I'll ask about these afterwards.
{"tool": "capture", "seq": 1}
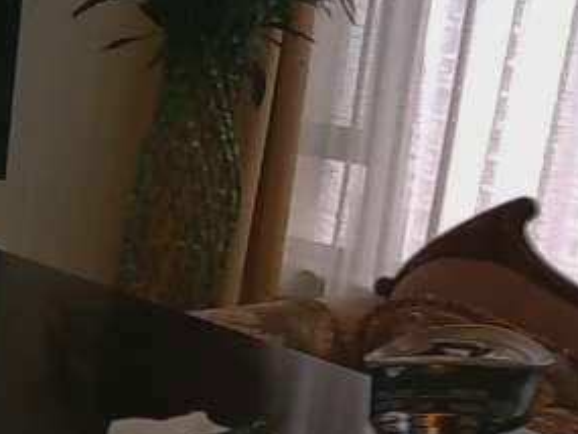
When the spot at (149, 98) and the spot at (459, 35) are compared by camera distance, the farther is the spot at (149, 98).
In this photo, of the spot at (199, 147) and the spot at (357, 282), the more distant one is the spot at (357, 282).
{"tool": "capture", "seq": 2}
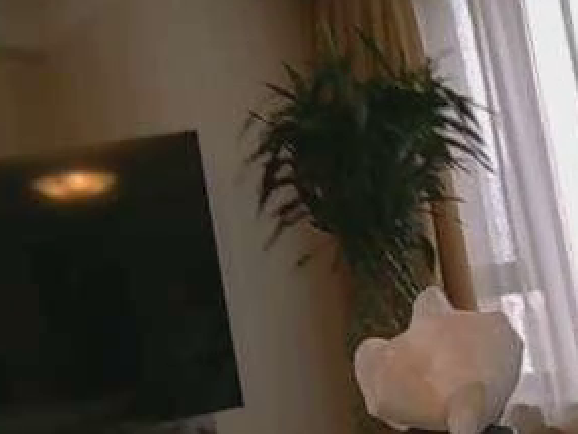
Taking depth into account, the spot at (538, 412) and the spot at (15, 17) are 2.57 m apart.
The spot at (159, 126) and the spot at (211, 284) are 0.64 m apart.
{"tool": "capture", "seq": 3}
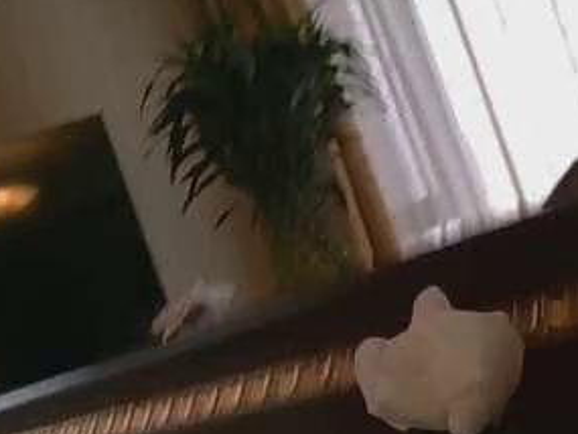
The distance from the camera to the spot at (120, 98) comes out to 3.20 m.
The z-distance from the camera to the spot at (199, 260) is 3.22 m.
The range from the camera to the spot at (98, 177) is 2.82 m.
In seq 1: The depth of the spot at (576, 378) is 1.35 m.
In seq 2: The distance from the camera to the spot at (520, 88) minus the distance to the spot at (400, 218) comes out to 0.42 m.
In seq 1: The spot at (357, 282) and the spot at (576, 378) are 1.34 m apart.
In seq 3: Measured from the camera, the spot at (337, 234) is 2.57 m away.
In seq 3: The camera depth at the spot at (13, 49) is 3.22 m.
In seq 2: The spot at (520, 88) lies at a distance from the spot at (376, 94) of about 0.79 m.
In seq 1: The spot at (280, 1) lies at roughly 2.14 m from the camera.
